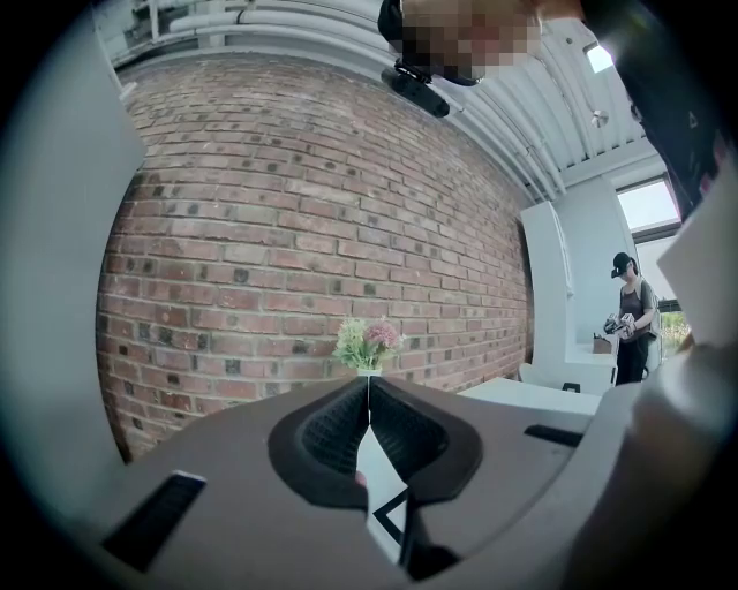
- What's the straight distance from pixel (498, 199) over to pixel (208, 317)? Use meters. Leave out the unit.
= 1.776
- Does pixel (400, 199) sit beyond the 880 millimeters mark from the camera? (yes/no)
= No.
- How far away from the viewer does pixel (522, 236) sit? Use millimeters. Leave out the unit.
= 1212
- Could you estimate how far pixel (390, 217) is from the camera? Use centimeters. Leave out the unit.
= 61.4
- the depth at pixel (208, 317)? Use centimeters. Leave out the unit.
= 35.5
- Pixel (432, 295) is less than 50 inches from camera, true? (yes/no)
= Yes.
